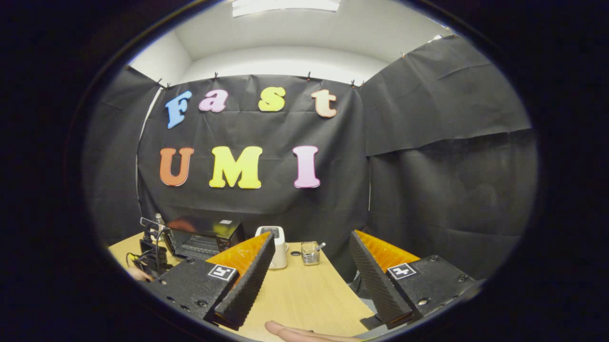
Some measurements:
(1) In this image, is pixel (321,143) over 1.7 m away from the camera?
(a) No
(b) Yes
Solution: a
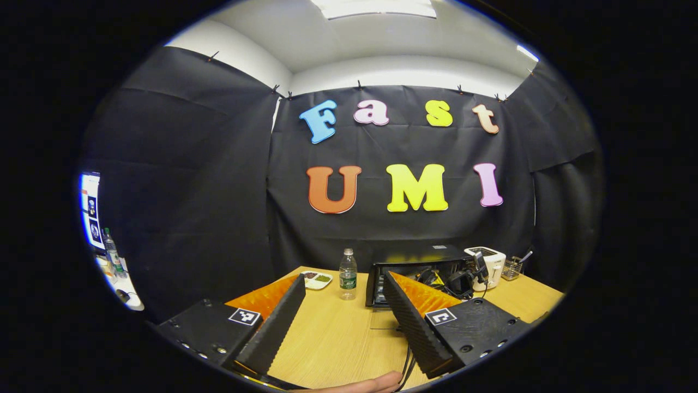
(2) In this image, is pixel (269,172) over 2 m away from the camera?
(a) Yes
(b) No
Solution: b
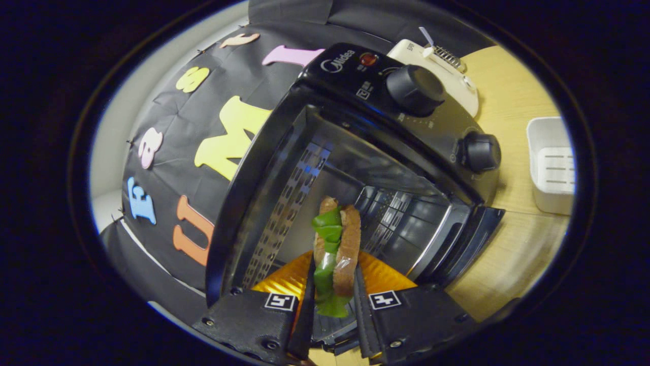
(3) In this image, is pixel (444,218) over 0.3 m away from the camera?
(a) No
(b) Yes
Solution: a
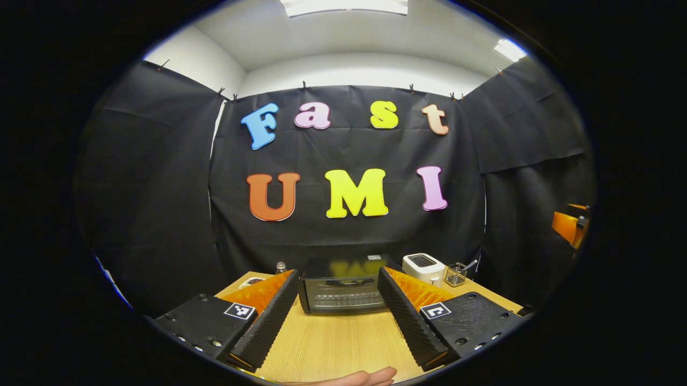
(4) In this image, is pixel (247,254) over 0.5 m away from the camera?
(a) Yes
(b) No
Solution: a
